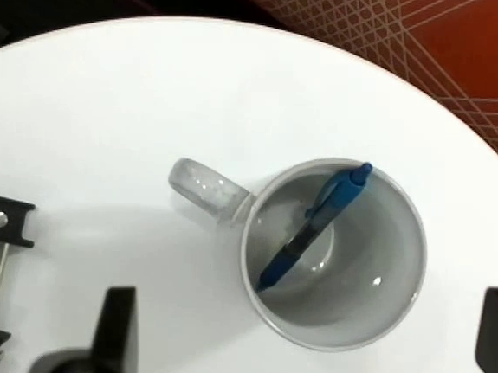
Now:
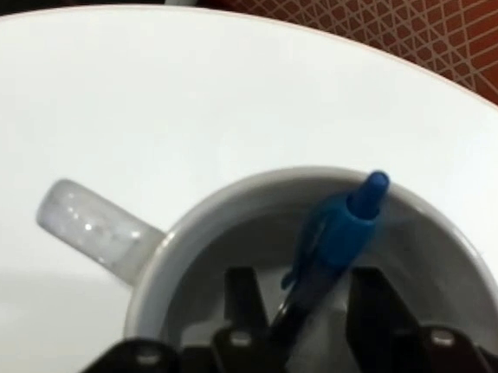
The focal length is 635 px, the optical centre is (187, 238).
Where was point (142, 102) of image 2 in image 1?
[191, 88]
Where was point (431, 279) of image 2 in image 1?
[387, 213]
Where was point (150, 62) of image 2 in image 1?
[195, 60]
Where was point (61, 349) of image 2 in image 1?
[143, 256]
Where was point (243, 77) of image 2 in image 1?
[259, 71]
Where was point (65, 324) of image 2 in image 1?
[144, 240]
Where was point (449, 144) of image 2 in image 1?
[391, 119]
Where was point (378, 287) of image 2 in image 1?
moved
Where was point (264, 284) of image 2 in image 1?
[295, 216]
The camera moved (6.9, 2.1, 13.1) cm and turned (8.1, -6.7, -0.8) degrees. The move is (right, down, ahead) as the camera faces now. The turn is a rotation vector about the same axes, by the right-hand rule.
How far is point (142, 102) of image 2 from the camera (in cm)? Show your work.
Same point in image 1: (191, 88)
Lens distortion: small
Corrected for the turn = (191, 88) rotated by (-8.1, 6.7, 0.8) degrees = (266, 180)
Parallax in x = 266 - 142 = 124 px
Pixels from centre = 266 - 187 = 79 px
Depth = (focal length * move right - pixels from centre * move ahead) / parallax = (635 * 6.9 - 79 * 13.1) / 124 = (4381.5 - 1034.9) / 124 = 3346.6 / 124 = 27.0 cm
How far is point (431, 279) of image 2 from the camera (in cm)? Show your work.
Same point in image 1: (387, 213)
Lens distortion: small
Corrected for the turn = (387, 213) rotated by (-8.1, 6.7, 0.8) degrees = (473, 308)
Parallax in x = 473 - 431 = 42 px
Pixels from centre = 473 - 187 = 286 px
Depth = (focal length * move right - pixels from centre * move ahead) / parallax = (635 * 6.9 - 286 * 13.1) / 42 = (4381.5 - 3746.6) / 42 = 634.9 / 42 = 15.1 cm
